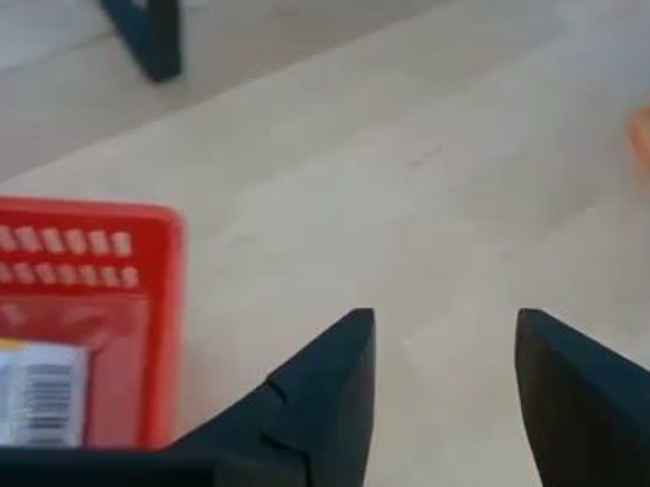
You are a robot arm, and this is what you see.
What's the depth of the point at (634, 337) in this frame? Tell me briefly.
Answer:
Estimated at 26.9 cm.
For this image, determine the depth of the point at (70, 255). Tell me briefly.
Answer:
That's 20.7 cm.
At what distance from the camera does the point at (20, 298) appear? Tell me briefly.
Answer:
About 22.9 cm.
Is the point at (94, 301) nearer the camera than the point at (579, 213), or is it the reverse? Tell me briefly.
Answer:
That's the point at (94, 301).
